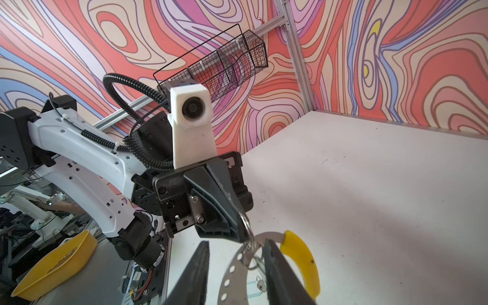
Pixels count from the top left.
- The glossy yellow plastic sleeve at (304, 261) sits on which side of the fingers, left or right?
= right
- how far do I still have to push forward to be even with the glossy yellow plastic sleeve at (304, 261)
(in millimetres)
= 8
